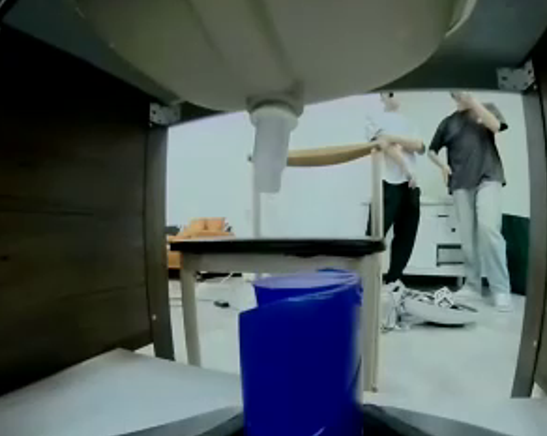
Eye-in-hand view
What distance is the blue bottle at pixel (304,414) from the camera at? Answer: 6.1 cm
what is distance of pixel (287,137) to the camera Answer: 30.9 cm
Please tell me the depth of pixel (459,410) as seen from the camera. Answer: 21.0 cm
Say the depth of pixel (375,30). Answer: 24.1 cm
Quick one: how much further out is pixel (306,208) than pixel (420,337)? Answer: 203.8 cm
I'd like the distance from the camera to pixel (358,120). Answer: 290.7 cm
